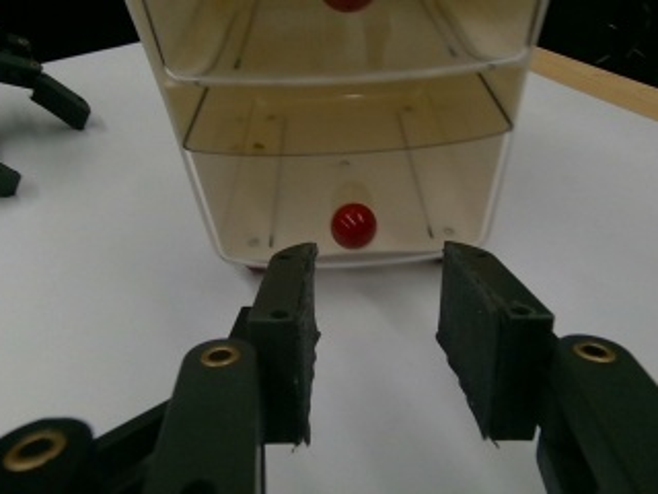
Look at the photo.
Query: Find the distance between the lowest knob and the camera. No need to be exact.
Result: 0.17 m
